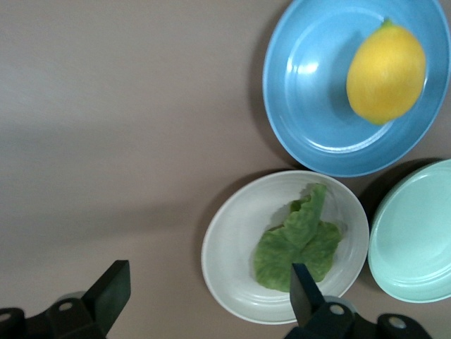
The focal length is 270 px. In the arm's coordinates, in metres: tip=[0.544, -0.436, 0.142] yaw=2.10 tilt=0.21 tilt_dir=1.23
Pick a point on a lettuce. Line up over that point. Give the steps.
Lettuce: pixel (299, 239)
Going straight down, the gripper lands at: (199, 196)
Gap right in the picture ≈ 0.107 m
Gap up in the picture ≈ -0.049 m
Picture right, in the arm's axes = (cos(yaw), sin(yaw)) = (cos(2.10), sin(2.10)) = (-0.505, 0.863)
Picture up, in the arm's axes = (-sin(yaw), cos(yaw)) = (-0.863, -0.505)
Move = gap right · picture right + gap up · picture up = 0.107 · (-0.505, 0.863) + (-0.049) · (-0.863, -0.505) = (-0.012, 0.117) m
Target = tip + move = (0.544, -0.436) + (-0.012, 0.117) = (0.532, -0.319) m
Distance to move = √((-0.012)² + 0.117²) = 0.118 m
Lined up to begin with (within 0.02 m)? 0.118 ≥ 0.02, so no
